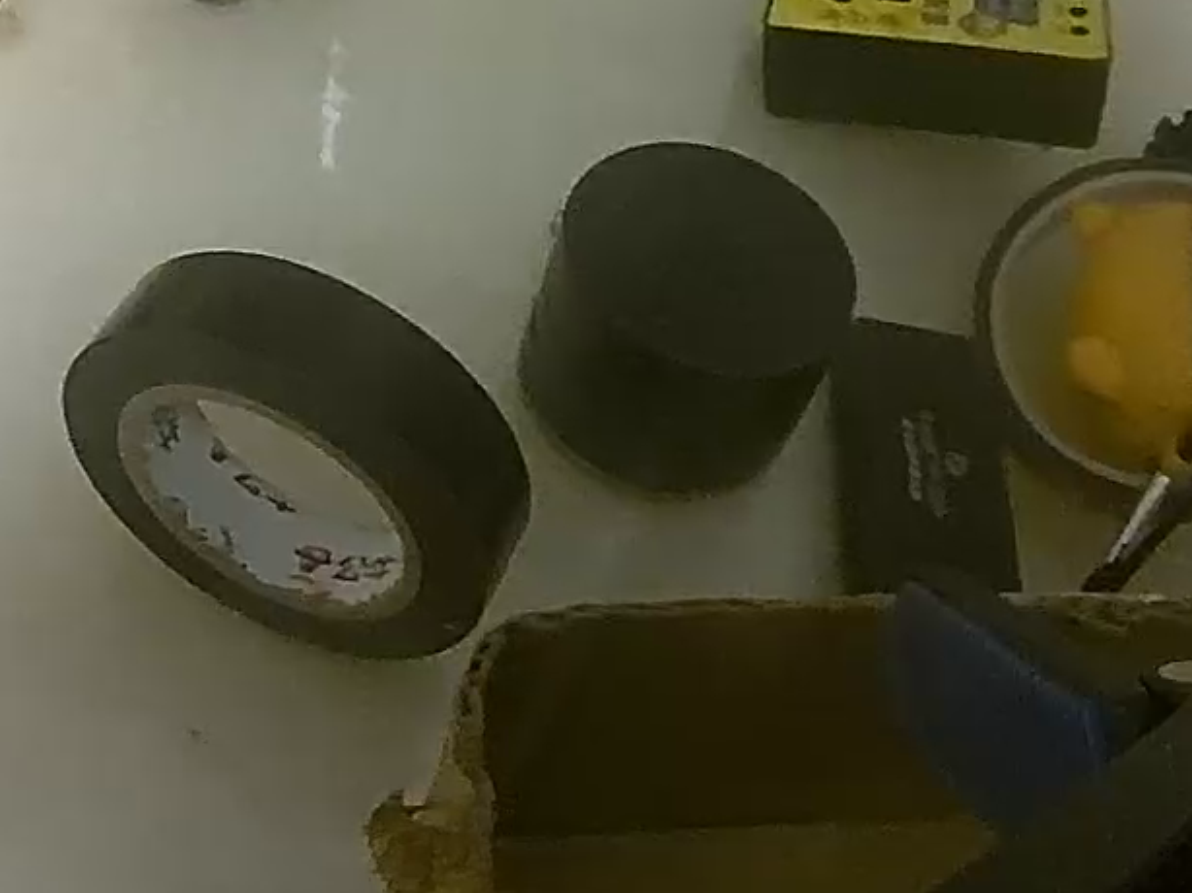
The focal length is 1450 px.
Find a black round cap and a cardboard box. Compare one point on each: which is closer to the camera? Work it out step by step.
Black round cap: at (692, 336), depth ≈ 25.0 cm
Cardboard box: at (760, 783), depth ≈ 20.9 cm
Comparison: 20.9 < 25.0
Answer: cardboard box
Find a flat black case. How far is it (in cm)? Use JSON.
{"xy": [925, 482], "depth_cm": 26.8}
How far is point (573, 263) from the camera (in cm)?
25.8
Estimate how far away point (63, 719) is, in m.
0.229
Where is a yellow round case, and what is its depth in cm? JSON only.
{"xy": [1158, 317], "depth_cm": 27.7}
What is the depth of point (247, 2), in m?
0.357
